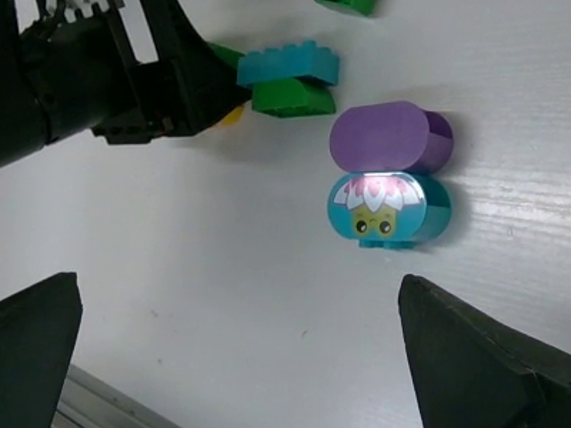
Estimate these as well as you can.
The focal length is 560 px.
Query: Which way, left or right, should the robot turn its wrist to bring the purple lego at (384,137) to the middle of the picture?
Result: Right.
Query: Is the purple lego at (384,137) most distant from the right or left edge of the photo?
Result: Left.
